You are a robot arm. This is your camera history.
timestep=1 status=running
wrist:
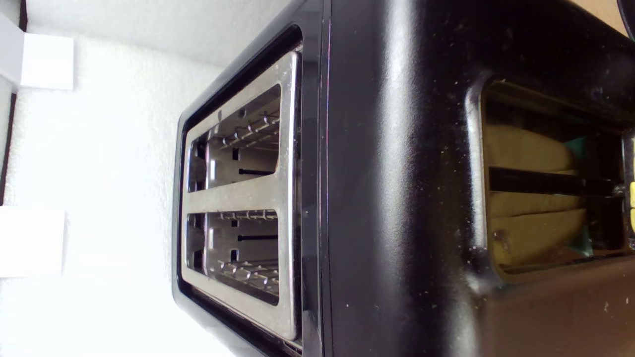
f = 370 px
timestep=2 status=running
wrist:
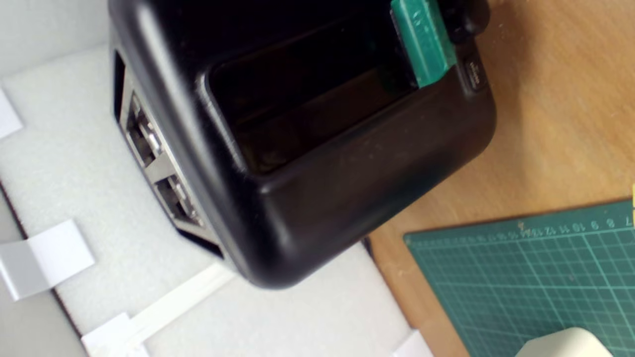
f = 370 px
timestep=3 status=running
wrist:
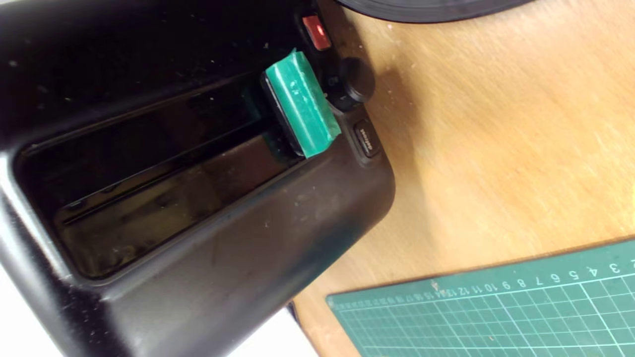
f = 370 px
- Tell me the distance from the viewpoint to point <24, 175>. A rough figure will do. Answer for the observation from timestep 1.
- 45 centimeters
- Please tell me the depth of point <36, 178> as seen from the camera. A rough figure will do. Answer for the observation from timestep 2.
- 57 centimeters
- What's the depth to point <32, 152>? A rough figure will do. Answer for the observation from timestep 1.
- 46 centimeters
